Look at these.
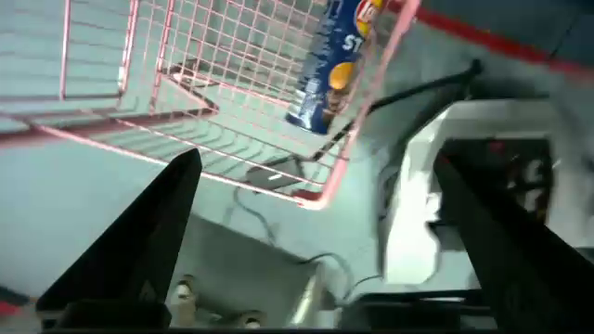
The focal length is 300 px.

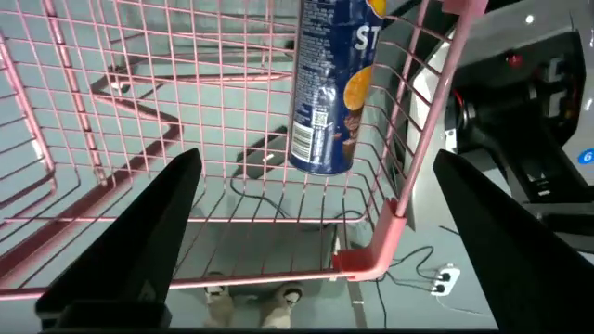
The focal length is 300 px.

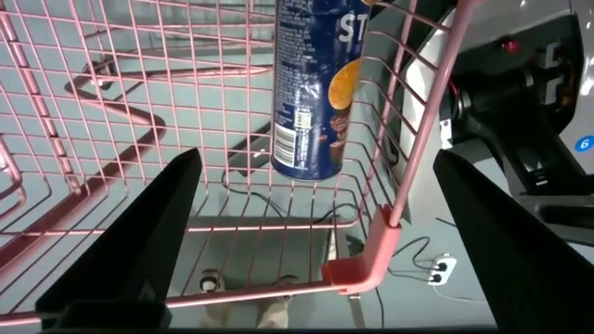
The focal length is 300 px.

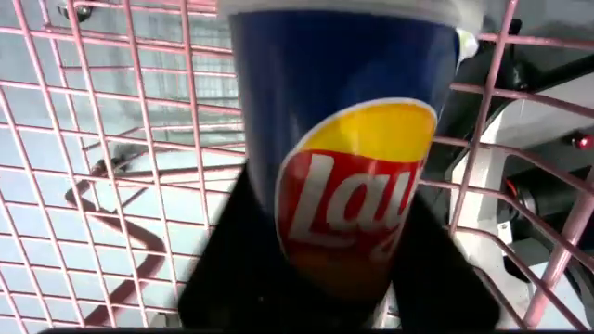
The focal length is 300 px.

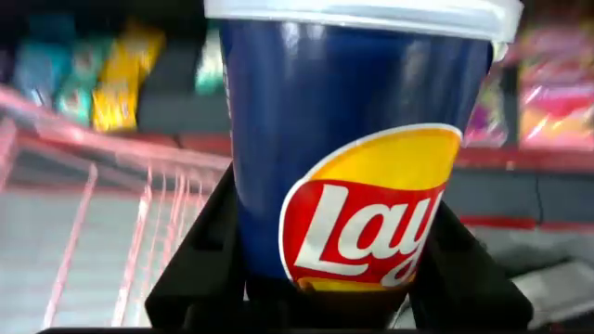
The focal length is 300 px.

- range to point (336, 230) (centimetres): 6
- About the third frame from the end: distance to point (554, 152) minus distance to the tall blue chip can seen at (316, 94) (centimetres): 43
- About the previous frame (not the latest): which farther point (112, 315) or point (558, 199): point (558, 199)
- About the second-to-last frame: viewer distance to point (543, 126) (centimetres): 47
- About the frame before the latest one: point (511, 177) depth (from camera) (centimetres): 52
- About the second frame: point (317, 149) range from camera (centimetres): 28
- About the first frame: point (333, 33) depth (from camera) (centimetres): 38
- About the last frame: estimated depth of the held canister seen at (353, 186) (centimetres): 5
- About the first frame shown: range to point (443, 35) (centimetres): 85
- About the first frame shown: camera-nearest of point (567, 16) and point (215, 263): point (567, 16)
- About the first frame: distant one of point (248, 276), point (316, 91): point (248, 276)
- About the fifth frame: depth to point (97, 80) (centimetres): 64
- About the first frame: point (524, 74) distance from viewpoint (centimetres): 86
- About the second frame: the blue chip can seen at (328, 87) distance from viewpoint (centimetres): 25
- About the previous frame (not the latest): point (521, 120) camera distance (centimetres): 47
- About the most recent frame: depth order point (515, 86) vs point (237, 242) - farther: point (515, 86)
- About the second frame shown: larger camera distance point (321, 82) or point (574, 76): point (574, 76)
